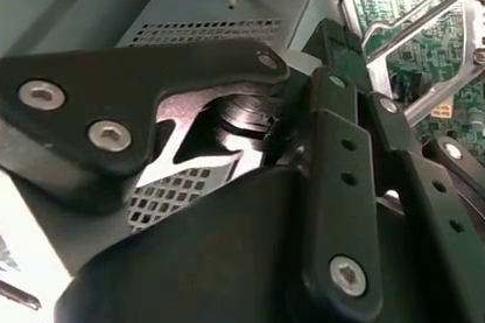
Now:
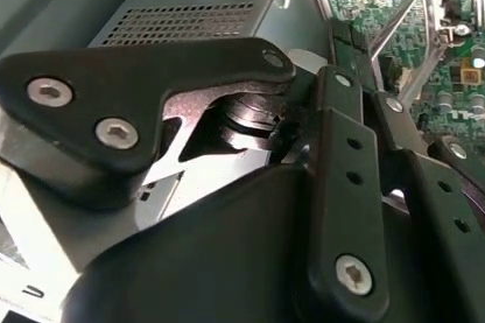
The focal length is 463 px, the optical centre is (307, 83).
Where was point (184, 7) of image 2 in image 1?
[205, 23]
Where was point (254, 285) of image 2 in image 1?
on the gripper
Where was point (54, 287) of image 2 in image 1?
on the gripper
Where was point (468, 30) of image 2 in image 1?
out of view
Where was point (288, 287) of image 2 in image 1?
on the gripper
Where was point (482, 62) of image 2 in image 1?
out of view
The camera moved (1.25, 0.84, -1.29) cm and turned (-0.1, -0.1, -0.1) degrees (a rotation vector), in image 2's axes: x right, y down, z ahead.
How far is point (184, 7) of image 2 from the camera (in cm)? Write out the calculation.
In image 1: (205, 23)
Lens distortion: small
Corrected for the turn = (205, 23) rotated by (0.1, 0.1, 0.1) degrees = (206, 22)
Parallax in x = 206 - 184 = 22 px
Pixels from centre = 206 - 307 = -101 px
Depth = (focal length * move right - pixels from centre * move ahead) / parallax = (463 * 1.25 - (-101) * (-1.29)) / 22 = (578.75 - 130.29) / 22 = 448.46 / 22 = 20.4 cm
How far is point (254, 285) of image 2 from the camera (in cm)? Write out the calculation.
In image 1: it moves with the camera, so can't triangulate
Depth by eye ~ 6.4 cm
